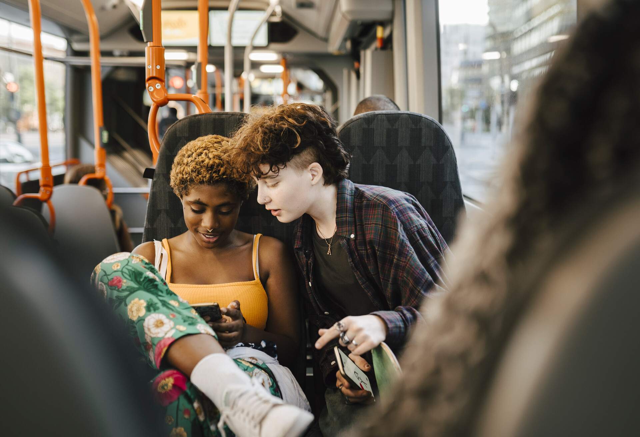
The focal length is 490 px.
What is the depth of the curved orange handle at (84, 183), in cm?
373.0
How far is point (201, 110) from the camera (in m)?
1.899
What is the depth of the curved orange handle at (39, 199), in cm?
306.6
